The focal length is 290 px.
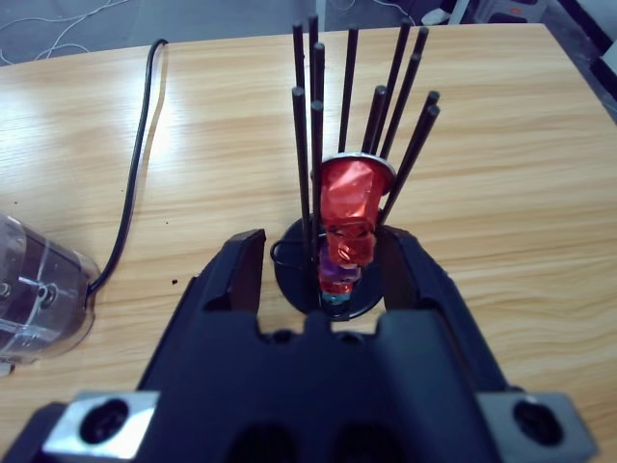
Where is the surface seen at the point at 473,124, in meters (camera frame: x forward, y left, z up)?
(0.350, -0.193, 0.147)

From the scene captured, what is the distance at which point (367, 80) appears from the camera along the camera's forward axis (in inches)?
14.91

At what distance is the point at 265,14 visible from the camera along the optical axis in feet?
5.488

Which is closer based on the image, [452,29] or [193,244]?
[193,244]

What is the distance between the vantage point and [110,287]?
0.262 meters

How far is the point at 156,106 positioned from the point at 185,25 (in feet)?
5.778

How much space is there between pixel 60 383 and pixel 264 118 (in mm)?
328

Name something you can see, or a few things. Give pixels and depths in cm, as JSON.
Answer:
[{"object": "rack", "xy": [316, 174], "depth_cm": 10.7}]

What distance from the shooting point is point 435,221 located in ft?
0.973

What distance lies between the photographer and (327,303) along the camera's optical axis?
0.236 meters

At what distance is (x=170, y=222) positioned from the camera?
0.290m

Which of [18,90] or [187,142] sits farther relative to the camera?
[18,90]

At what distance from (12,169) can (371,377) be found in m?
0.454

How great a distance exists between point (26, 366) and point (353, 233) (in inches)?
12.07

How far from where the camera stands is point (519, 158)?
331 millimetres

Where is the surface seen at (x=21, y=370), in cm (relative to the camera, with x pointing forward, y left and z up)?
(23.1, 24.9, -10.6)

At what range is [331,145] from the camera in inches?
13.06
